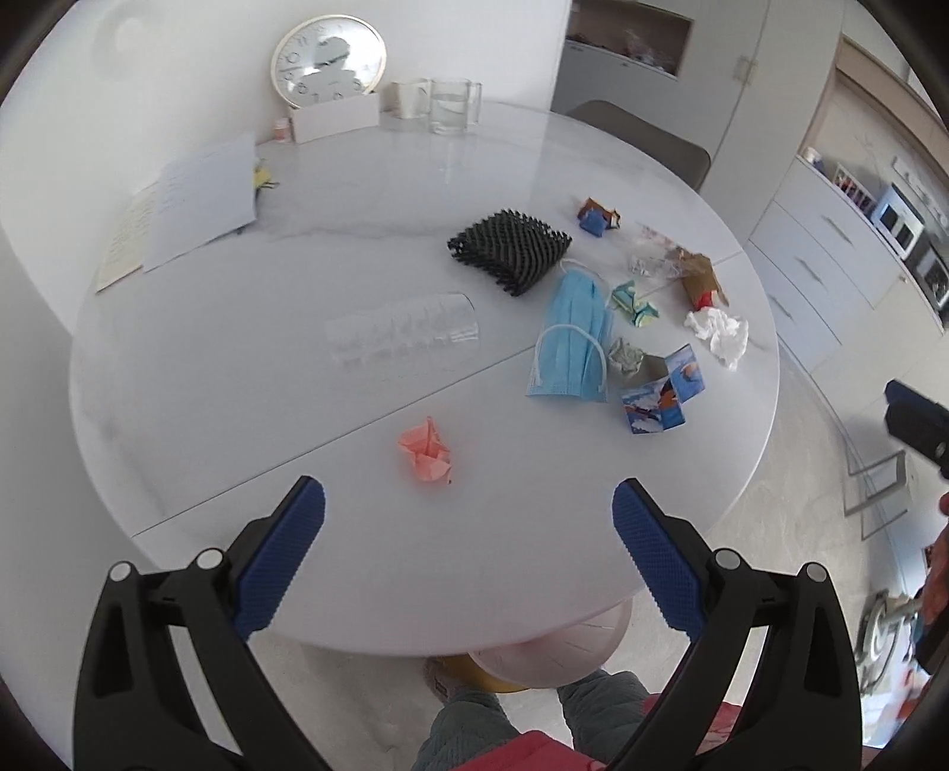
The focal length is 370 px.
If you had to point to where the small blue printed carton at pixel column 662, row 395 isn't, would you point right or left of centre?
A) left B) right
A
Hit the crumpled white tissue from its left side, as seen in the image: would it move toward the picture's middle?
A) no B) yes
A
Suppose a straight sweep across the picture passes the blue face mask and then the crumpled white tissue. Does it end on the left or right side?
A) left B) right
B
